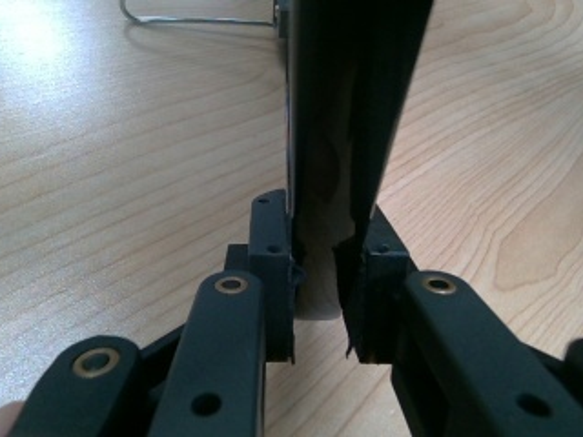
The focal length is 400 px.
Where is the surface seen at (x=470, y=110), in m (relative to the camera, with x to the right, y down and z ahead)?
(0.095, -0.058, 0.215)

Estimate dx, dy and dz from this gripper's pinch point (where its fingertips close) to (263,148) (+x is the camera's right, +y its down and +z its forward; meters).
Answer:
(-0.015, -0.029, 0.041)

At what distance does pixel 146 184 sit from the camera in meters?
0.128

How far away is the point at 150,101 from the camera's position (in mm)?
149

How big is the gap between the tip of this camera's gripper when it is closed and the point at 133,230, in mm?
52

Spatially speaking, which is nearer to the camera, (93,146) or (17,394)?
(17,394)

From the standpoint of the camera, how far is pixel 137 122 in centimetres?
14.1

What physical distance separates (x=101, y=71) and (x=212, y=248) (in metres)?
0.086

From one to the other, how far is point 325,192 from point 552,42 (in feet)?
1.088

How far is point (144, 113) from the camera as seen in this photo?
14.4cm

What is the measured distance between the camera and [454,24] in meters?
0.271

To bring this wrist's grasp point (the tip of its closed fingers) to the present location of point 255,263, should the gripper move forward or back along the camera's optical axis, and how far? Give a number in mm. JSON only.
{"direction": "back", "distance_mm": 36}

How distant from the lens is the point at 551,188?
0.198m

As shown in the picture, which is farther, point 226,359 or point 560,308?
point 560,308

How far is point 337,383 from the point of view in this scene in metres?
0.112

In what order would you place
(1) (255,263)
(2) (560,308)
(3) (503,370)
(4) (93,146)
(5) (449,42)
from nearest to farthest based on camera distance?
1. (3) (503,370)
2. (1) (255,263)
3. (4) (93,146)
4. (2) (560,308)
5. (5) (449,42)

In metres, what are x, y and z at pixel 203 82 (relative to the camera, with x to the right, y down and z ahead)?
(-0.037, -0.057, 0.163)

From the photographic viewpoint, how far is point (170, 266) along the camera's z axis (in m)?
0.115

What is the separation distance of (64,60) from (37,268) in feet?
0.287

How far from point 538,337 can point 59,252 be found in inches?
6.29

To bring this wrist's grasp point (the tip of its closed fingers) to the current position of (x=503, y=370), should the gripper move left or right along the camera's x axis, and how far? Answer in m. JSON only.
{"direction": "right", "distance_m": 0.024}

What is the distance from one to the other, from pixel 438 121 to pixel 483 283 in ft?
0.289

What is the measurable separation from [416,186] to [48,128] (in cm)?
14.0

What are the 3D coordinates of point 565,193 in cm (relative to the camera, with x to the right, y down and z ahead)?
(13.3, -1.2, 19.9)

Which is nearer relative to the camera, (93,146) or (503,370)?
(503,370)

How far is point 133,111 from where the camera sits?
5.64 inches

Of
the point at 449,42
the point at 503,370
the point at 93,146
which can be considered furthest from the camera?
the point at 449,42
